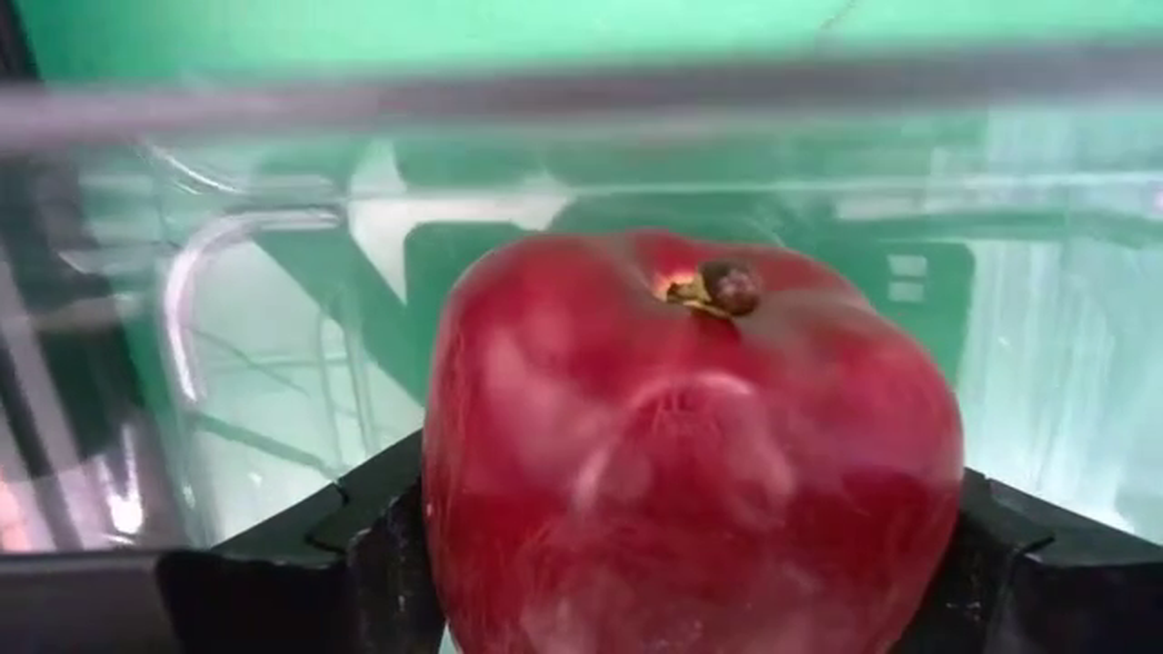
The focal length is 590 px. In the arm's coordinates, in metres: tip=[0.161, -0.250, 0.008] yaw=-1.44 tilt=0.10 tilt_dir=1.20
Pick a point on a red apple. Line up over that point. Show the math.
Red apple: pixel (691, 453)
Where the gripper would land: (641, 435)
Gap right in the picture ≈ 0.005 m
Gap up in the picture ≈ 0.022 m, after correcting for the viewing angle (in raw pixels, the point is below the landing spot)
Picture right, in the arm's axes = (cos(yaw), sin(yaw)) = (cos(-1.44), sin(-1.44)) = (0.130, -0.991)
Picture up, in the arm's axes = (-sin(yaw), cos(yaw)) = (0.991, 0.130)
Move = gap right · picture right + gap up · picture up = 0.005 · (0.130, -0.991) + 0.022 · (0.991, 0.130) = (0.022, -0.002) m
Goal = tip + move = (0.161, -0.250) + (0.022, -0.002) = (0.183, -0.252) m
Length of the move = √(0.022² + (-0.002)²) = 0.022 m
Lined up to begin with (within 0.02 m)? 0.022 ≥ 0.02, so no
